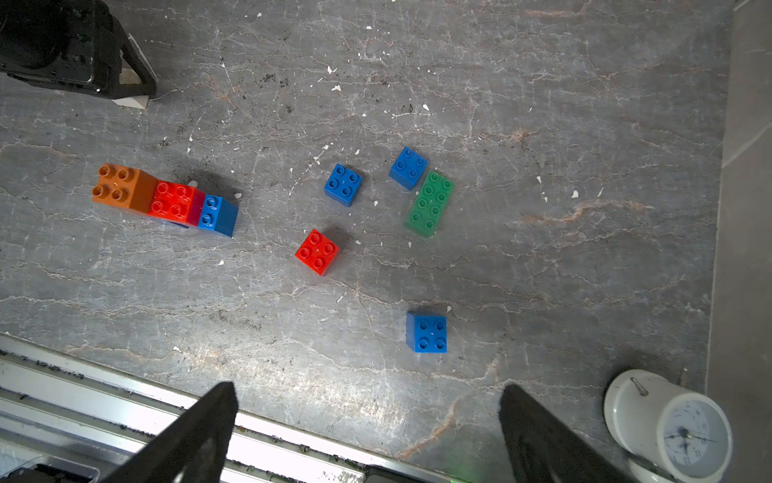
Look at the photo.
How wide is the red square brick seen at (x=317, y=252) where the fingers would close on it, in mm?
32 millimetres
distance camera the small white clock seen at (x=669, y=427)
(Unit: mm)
251 millimetres
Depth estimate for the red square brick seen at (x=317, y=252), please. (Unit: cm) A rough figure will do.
26 centimetres
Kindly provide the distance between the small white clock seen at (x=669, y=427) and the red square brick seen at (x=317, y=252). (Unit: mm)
361 millimetres
